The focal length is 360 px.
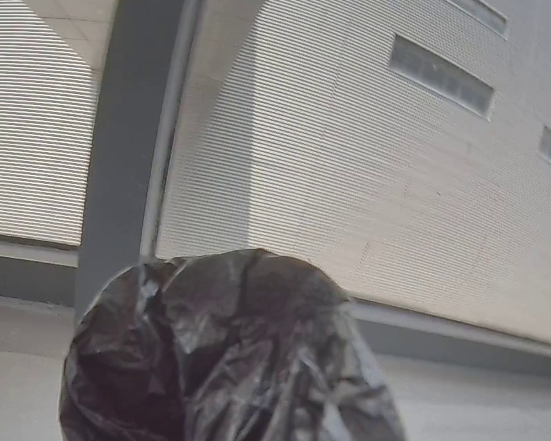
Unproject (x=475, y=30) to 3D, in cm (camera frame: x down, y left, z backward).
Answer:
(-34.0, -34.1, -57.5)

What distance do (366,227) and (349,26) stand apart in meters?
0.305

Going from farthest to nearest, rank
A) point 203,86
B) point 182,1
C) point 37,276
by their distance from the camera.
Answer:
point 203,86 > point 37,276 > point 182,1

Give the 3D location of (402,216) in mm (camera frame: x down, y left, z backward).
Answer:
(-13, -209, -595)

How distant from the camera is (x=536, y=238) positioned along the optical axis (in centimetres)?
67.9

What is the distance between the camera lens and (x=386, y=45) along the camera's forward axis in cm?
54.3

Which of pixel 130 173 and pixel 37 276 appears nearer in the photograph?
pixel 130 173

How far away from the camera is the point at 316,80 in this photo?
1.729ft

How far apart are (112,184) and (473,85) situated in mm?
589

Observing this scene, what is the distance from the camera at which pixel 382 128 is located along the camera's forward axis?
561 mm

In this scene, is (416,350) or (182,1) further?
(416,350)

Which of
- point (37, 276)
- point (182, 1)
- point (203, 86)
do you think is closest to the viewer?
point (182, 1)

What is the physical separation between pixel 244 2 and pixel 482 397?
0.678 metres

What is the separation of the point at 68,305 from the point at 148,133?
9.84 inches

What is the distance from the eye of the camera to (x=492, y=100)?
60.2cm

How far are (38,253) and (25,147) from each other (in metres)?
0.153

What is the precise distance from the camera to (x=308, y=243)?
0.563 m

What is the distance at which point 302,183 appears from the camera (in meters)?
0.545

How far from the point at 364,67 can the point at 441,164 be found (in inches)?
7.88

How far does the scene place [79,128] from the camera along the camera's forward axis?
46.0cm

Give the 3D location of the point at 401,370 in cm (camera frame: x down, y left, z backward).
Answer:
(21.9, -19.9, -50.4)

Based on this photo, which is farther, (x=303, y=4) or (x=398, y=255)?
(x=398, y=255)

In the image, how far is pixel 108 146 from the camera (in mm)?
322
